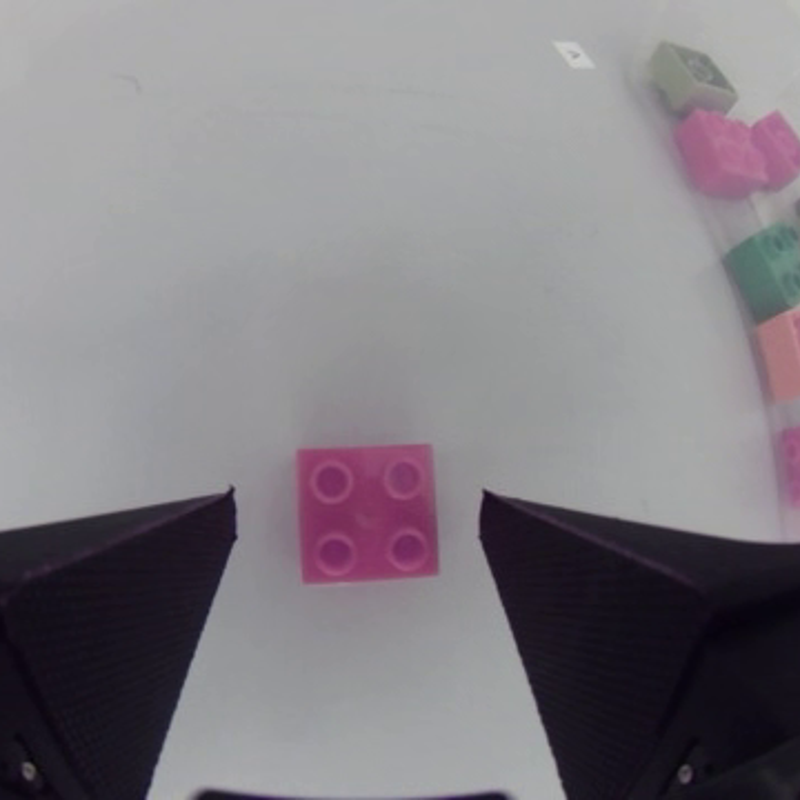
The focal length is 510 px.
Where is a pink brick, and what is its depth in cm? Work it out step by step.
Position in the image: (367, 512)
Endpoints: (363, 445), (370, 580)
Size in pixels = √((370 − 363)² + (580 − 445)²) = 135 px
Physical size ≈ 3.1 cm
Distance = focal length × physical size / size in pixels = 510 × 3.1 / 135 = 11.7 cm
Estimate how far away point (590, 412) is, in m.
0.141
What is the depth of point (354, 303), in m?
0.142
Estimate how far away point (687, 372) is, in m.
0.148
